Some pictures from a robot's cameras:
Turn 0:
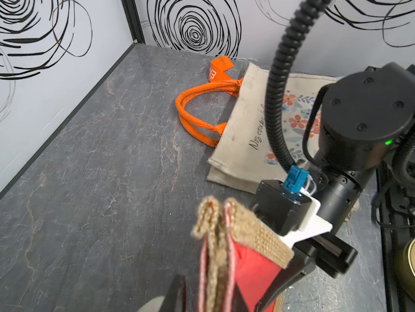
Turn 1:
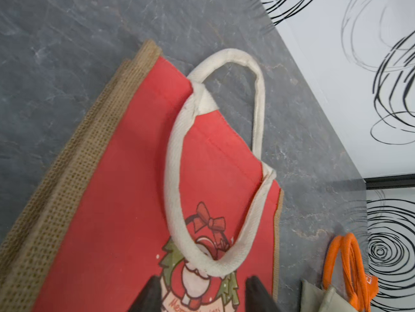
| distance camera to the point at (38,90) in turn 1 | 14.8 centimeters |
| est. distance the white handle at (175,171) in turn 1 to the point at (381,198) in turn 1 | 84.1 centimeters |
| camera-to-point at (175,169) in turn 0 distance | 45.6 centimeters |
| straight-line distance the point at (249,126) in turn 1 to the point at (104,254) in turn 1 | 24.1 centimeters |
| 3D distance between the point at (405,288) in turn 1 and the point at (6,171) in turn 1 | 86.4 centimeters |
